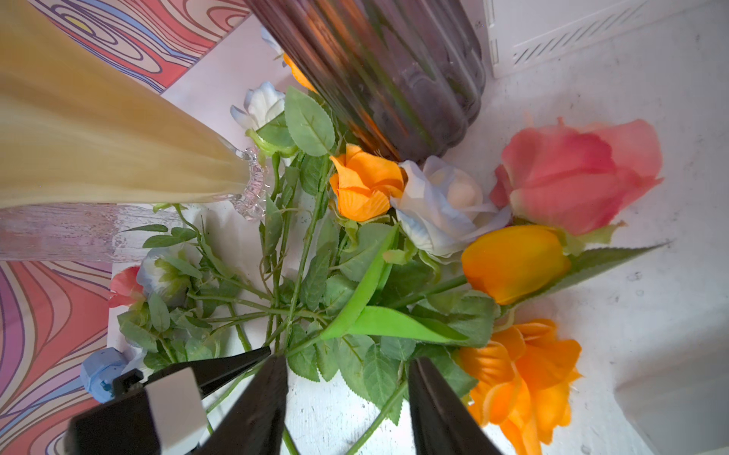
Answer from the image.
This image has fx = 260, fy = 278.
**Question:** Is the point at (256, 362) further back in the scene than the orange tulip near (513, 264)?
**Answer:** yes

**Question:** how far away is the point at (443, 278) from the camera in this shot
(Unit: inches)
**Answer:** approximately 7 inches

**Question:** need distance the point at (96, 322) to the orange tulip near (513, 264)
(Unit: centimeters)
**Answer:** approximately 86 centimeters

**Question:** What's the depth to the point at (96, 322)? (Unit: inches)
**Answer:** approximately 24 inches

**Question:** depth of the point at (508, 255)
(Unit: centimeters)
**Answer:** approximately 12 centimeters

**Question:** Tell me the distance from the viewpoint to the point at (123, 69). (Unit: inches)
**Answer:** approximately 20 inches

